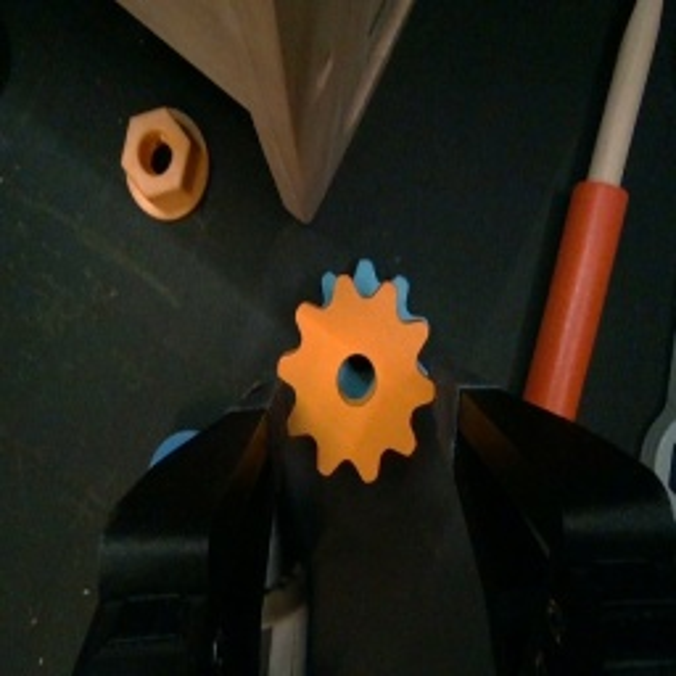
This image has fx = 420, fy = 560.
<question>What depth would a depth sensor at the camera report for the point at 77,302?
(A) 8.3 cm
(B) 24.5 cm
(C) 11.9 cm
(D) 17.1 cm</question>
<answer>D</answer>
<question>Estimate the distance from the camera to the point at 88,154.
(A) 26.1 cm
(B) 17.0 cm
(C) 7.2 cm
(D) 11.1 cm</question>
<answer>B</answer>
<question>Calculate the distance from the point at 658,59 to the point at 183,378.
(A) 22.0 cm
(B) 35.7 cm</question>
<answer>A</answer>
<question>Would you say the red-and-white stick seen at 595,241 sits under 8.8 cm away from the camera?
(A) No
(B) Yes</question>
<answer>A</answer>
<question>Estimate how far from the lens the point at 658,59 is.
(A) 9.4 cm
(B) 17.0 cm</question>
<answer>B</answer>
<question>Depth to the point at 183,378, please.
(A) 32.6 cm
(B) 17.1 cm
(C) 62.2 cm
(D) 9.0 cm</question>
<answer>B</answer>
